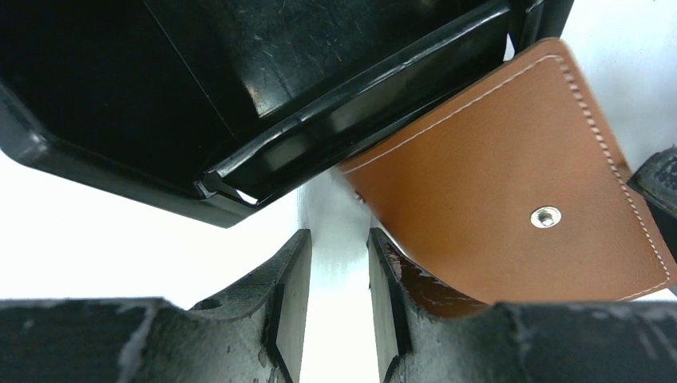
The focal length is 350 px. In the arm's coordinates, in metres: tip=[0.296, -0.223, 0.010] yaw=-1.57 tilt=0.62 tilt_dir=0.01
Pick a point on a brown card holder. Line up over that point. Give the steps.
Brown card holder: pixel (511, 152)
Where the gripper would land: (339, 232)
Gap right in the picture ≈ 0.052 m
Gap up in the picture ≈ 0.041 m
Picture right, in the arm's axes = (cos(yaw), sin(yaw)) = (cos(-1.57), sin(-1.57)) = (0.001, -1.000)
Picture up, in the arm's axes = (-sin(yaw), cos(yaw)) = (1.000, 0.001)
Move = gap right × picture right + gap up × picture up = 0.052 × (0.001, -1.000) + 0.041 × (1.000, 0.001) = (0.041, -0.052) m
Goal = tip + move = (0.296, -0.223) + (0.041, -0.052) = (0.337, -0.275) m
Length of the move = √(0.041² + (-0.052)²) = 0.066 m
Lined up already (within 0.02 m)? 0.066 ≥ 0.02, so no
